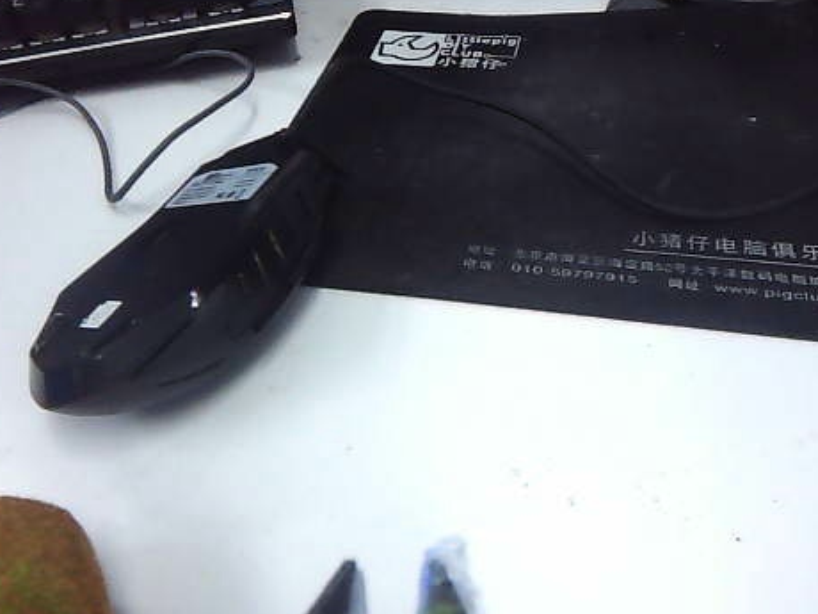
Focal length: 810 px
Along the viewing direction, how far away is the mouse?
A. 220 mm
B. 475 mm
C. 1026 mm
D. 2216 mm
A
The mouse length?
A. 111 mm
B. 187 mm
A
